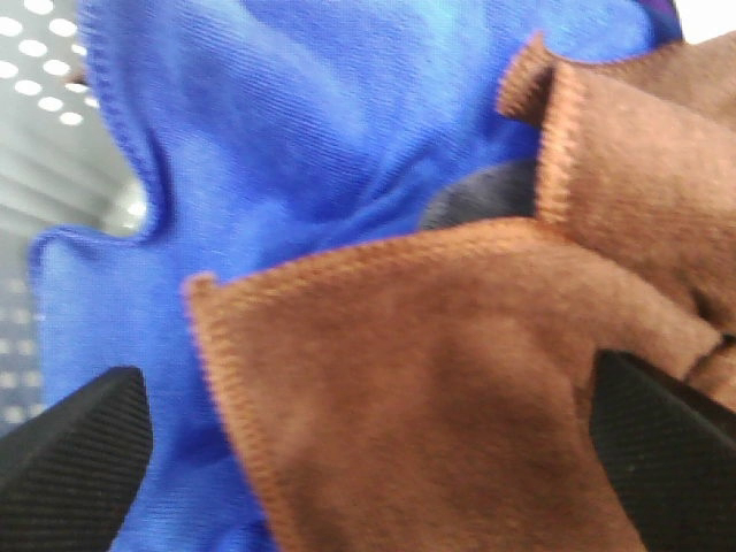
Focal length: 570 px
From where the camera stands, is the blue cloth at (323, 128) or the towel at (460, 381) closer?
The towel is nearer.
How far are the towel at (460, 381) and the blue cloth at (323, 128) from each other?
My estimate is 3.4 in.
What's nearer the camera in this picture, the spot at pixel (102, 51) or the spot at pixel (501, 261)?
The spot at pixel (501, 261) is closest.
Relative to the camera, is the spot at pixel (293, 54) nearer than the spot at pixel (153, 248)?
Yes
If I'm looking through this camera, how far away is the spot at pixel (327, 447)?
It's about 4.7 in away.
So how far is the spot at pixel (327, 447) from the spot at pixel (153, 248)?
Around 4.2 in.
